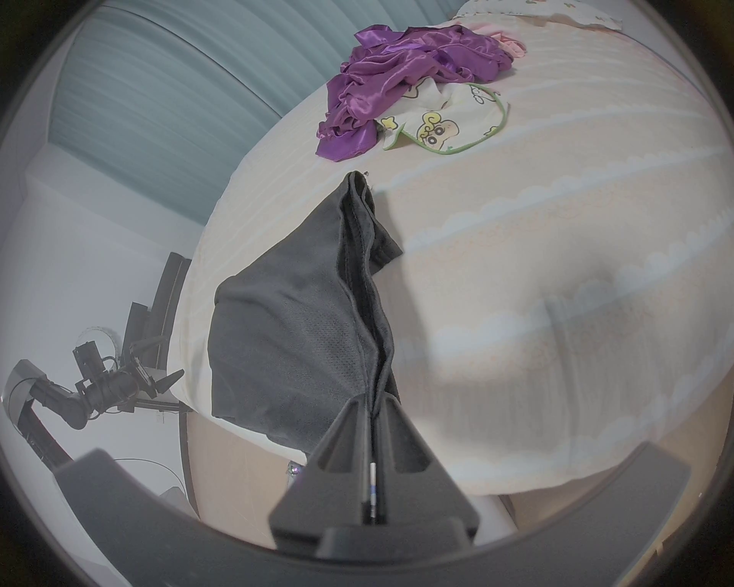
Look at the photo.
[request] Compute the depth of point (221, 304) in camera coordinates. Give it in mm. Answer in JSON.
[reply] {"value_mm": 254}
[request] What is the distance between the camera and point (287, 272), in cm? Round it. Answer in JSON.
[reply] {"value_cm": 19}
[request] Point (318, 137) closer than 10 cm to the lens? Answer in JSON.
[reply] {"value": false}
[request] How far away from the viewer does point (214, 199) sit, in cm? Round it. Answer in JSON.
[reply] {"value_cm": 159}
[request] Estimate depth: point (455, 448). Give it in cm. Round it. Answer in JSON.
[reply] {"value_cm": 9}
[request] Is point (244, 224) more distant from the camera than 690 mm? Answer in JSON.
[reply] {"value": false}
